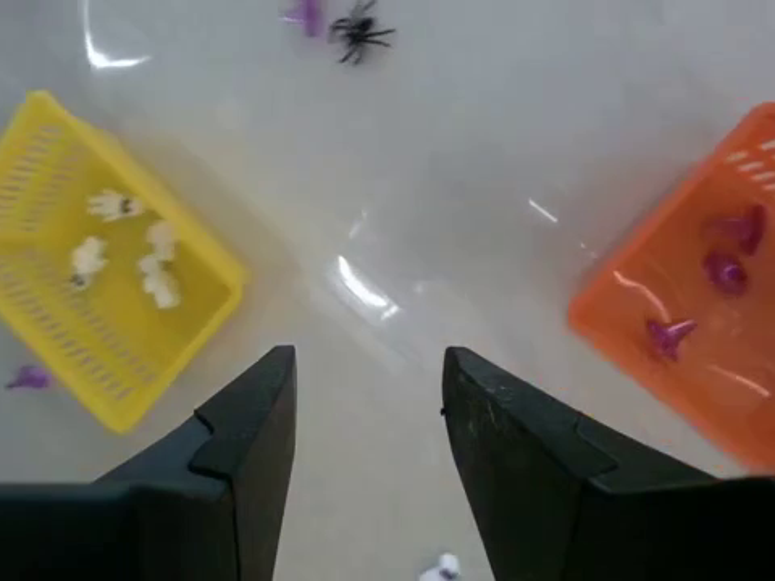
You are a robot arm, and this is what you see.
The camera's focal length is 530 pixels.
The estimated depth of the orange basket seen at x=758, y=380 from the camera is 10.0 inches.
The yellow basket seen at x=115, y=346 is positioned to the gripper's left.
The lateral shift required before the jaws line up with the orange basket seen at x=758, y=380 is 7.7 inches to the right.
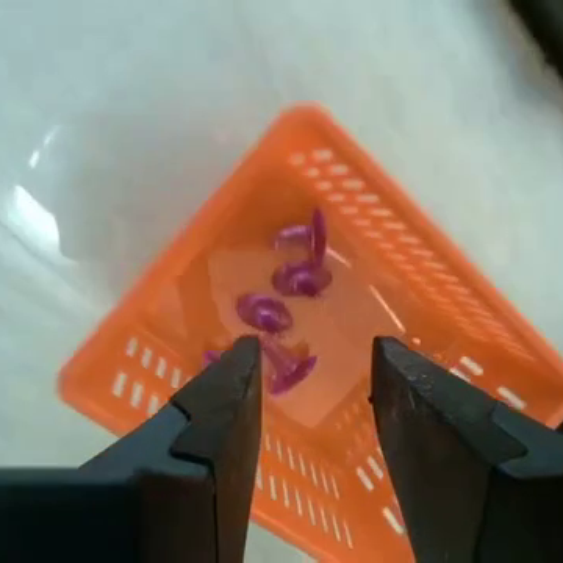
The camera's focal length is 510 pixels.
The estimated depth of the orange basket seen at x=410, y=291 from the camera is 8.7 inches.
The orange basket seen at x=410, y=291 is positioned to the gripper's right.
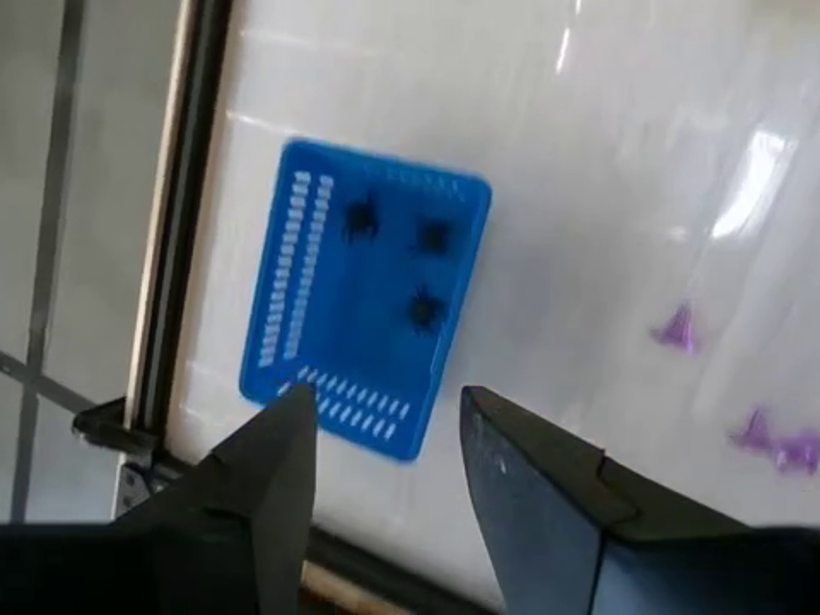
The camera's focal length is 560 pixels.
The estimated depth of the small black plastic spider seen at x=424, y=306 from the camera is 13.1 inches.
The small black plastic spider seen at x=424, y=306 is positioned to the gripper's right.
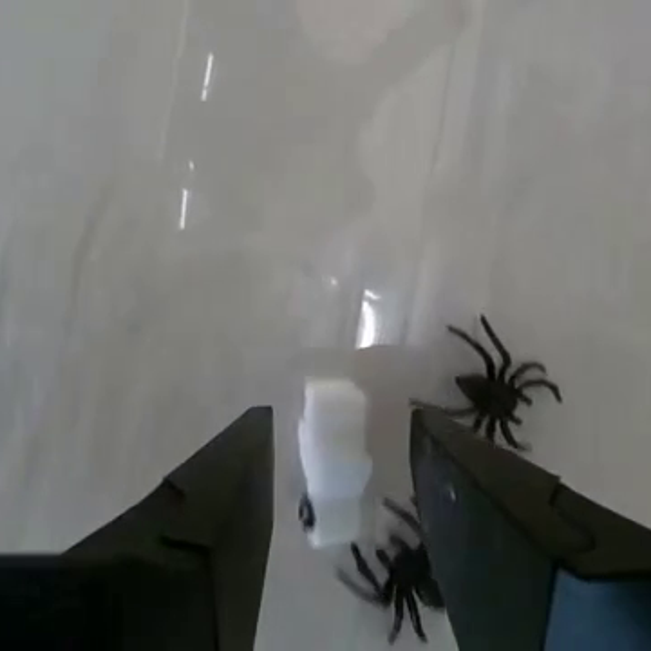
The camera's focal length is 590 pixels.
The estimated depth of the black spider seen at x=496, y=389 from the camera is 5.2 inches.
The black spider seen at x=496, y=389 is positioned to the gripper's right.
